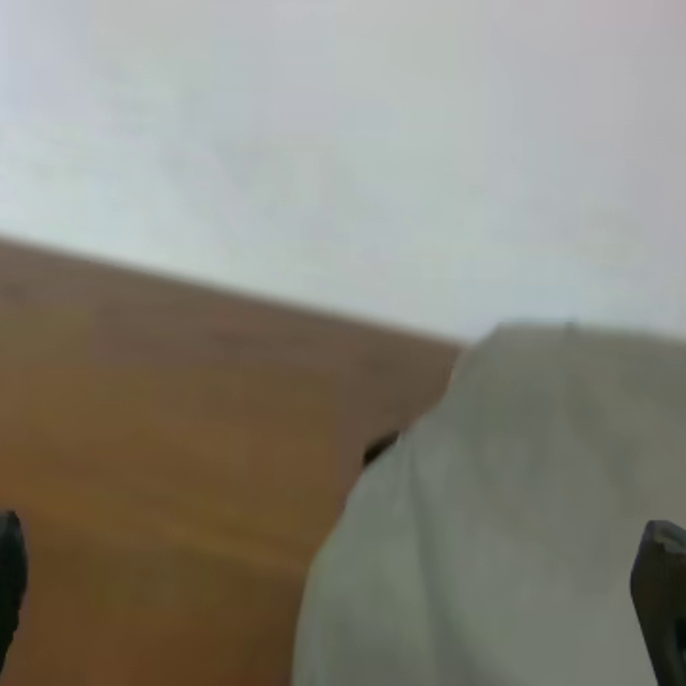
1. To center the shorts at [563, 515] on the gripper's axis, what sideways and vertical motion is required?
Right by 13.0 cm and down by 16.2 cm
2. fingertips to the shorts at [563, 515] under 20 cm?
No
